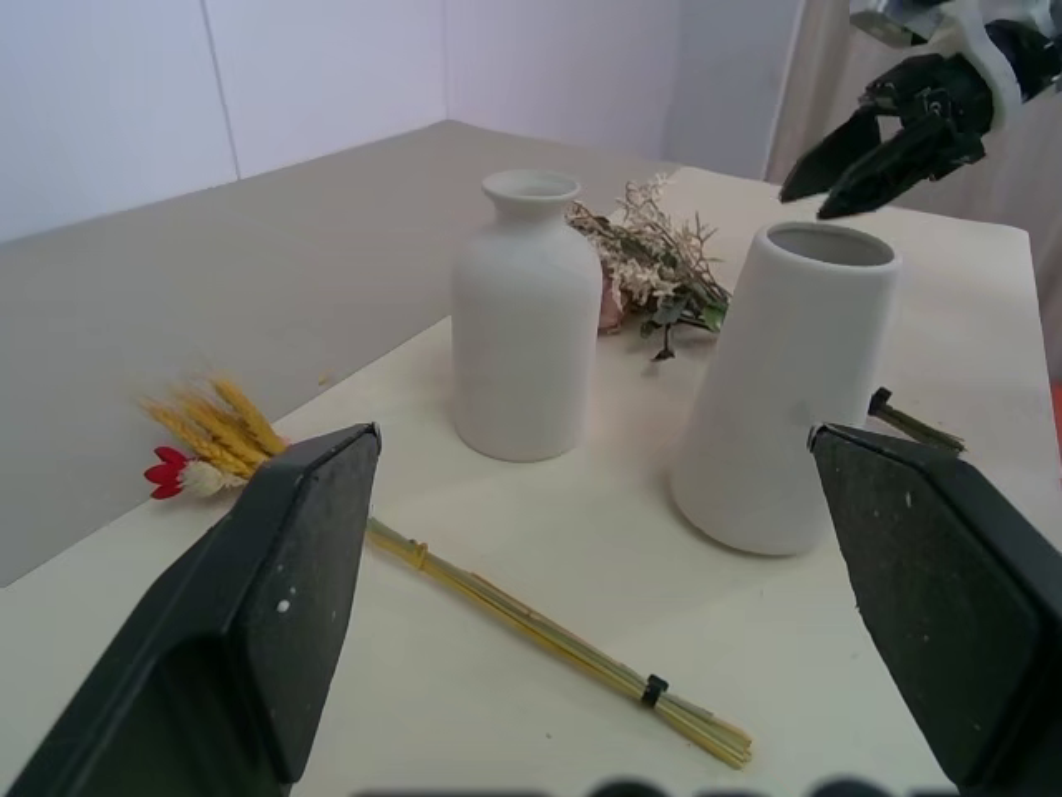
length the bottle vase please
Use a full sentence.
A ruler laid along the bottle vase would read about 5.7 inches.
How broad is the bottle vase? Use a full sentence.
The bottle vase is roughly 2.8 inches across.
Guess how far the bottle vase is from the lens. Use a full sentence.
From the viewpoint of this photo, the bottle vase is 11.7 inches away.
need distance the bottle vase to the slim bouquet
Use a full sentence.
The 3D distance between the bottle vase and the slim bouquet comes to 4.6 inches.
